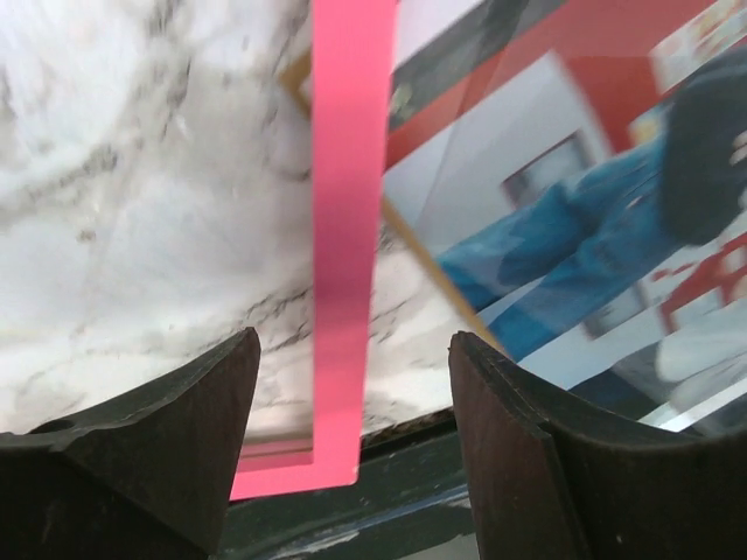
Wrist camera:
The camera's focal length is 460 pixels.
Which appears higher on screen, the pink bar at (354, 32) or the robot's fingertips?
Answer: The pink bar at (354, 32).
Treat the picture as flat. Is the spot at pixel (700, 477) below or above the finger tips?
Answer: Below.
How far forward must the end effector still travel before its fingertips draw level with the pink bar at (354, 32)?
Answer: 4 cm.
